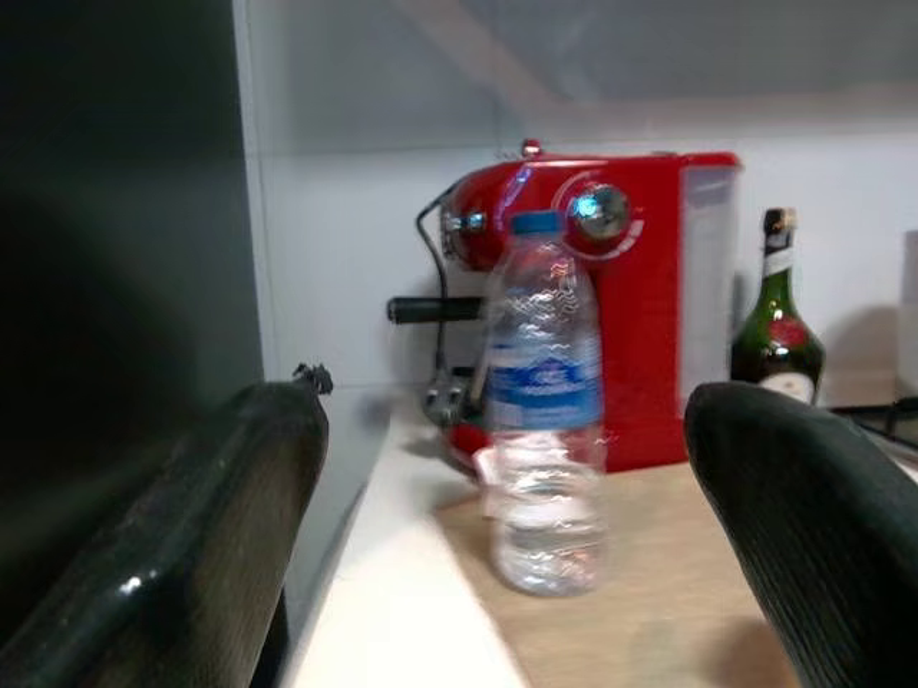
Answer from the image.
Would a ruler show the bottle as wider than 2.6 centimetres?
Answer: Yes.
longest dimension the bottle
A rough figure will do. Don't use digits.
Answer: Twenty-one centimetres.
